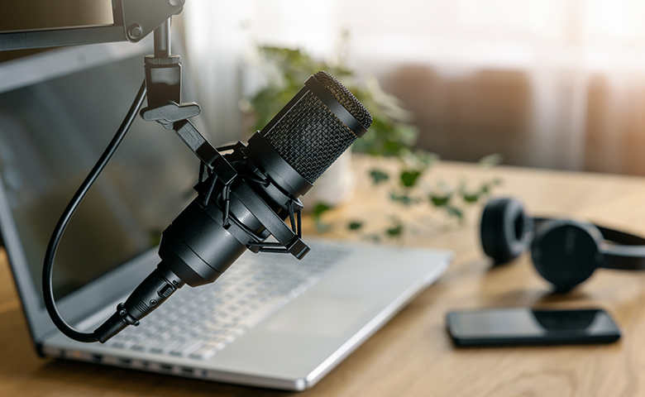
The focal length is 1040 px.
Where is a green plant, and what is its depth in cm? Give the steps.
Pixel: (373, 143)
Edge pixels: (259, 51), (462, 210)
Size in pixels = √((462 − 259)² + (210 − 51)²) = 258 px
Physical size ≈ 28.9 cm
Distance from the camera = focal length × physical size / size in pixels = 1040 × 28.9 / 258 = 116.5 cm
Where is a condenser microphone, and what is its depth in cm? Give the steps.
Pixel: (251, 198)
Edge pixels: (102, 341), (351, 93)
Size in pixels = √((351 − 102)² + (341 − 93)²) = 351 px
Physical size ≈ 22.0 cm
Distance from the camera = focal length × physical size / size in pixels = 1040 × 22.0 / 351 = 65.2 cm
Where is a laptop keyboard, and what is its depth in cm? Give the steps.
Pixel: (228, 304)
Edge pixels: (106, 344), (349, 248)
Size in pixels = √((349 − 106)² + (344 − 248)²) = 261 px
Physical size ≈ 22.5 cm
Distance from the camera = focal length × physical size / size in pixels = 1040 × 22.5 / 261 = 89.7 cm
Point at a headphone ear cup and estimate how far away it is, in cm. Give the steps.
Pixel: (566, 252)
Edge pixels: (536, 269), (601, 234)
Size in pixels = √((601 − 536)² + (269 − 234)²) = 74 px
Physical size ≈ 6.7 cm
Distance from the camera = focal length × physical size / size in pixels = 1040 × 6.7 / 74 = 94.2 cm
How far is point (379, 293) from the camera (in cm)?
92.5
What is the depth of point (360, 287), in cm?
94.1
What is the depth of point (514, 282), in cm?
98.6
